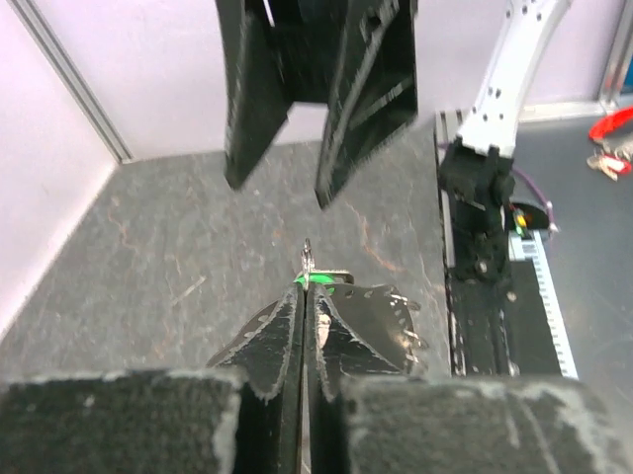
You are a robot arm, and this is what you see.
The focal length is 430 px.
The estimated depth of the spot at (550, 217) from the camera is 24.3 inches.
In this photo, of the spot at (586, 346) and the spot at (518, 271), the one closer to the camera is the spot at (586, 346).
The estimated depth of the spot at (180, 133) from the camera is 37.8 inches.
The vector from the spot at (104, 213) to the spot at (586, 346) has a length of 33.3 inches.
